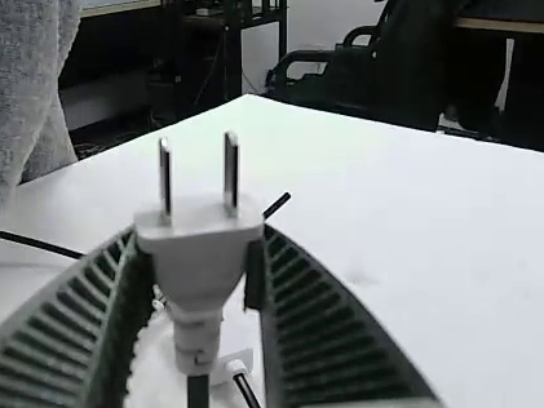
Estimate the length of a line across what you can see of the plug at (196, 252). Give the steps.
Physical span ≈ 2.3 cm
Endpoints: (154, 267), (262, 231)
Apparent span = √((262 − 154)² + (267 − 231)²) = 114 px
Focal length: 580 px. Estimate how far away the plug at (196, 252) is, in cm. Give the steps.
Depth = focal length × physical span / apparent span = 580 × 2.3 / 114 = 11.7 cm
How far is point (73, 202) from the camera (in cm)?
50.4
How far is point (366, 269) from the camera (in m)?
0.407
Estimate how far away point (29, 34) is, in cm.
44.2
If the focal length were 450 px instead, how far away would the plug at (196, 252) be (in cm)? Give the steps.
Depth = focal length × physical span / apparent span = 450 × 2.3 / 114 = 9.1 cm
